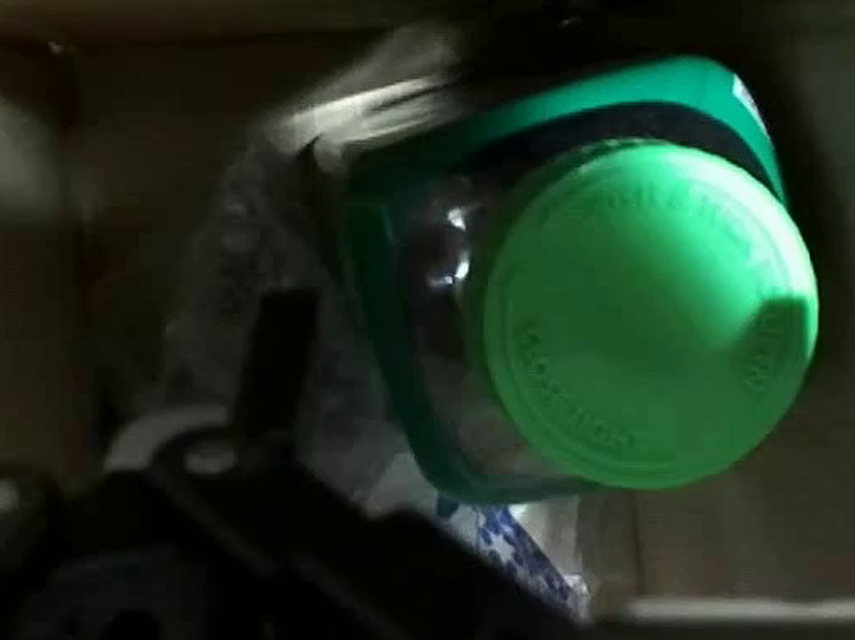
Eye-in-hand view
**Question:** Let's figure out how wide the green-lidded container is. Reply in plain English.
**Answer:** The green-lidded container measures 8.3 cm across.

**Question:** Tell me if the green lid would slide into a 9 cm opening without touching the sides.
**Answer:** Yep

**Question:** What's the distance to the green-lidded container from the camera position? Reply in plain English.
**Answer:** The camera's distance to the green-lidded container comes out to 20.1 cm.

